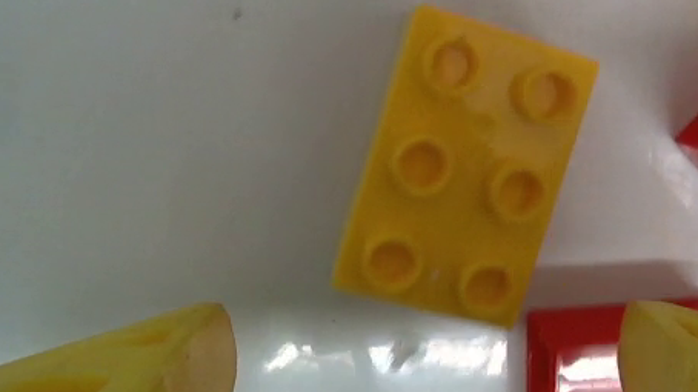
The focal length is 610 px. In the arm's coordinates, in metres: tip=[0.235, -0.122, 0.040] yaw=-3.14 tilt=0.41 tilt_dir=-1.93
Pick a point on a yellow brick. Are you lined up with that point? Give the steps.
Yellow brick: at (465, 165)
Going straight down, the gripper lands at: (421, 323)
Offset right in the picture ≈ 0.007 m
Offset up in the picture ≈ 0.026 m
Picture right, in the arm's axes = (cos(yaw), sin(yaw)) = (cos(-3.14), sin(-3.14)) = (-1.000, -0.002)
Picture up, in the arm's axes = (-sin(yaw), cos(yaw)) = (0.002, -1.000)
Move = offset right · picture right + offset up · picture up = 0.007 · (-1.000, -0.002) + 0.026 · (0.002, -1.000) = (-0.007, -0.026) m
New position = tip + move = (0.235, -0.122) + (-0.007, -0.026) = (0.228, -0.148) m
Distance to move = √((-0.007)² + (-0.026)²) = 0.027 m
Lined up (within 0.02 m)? 0.027 ≥ 0.02, so no
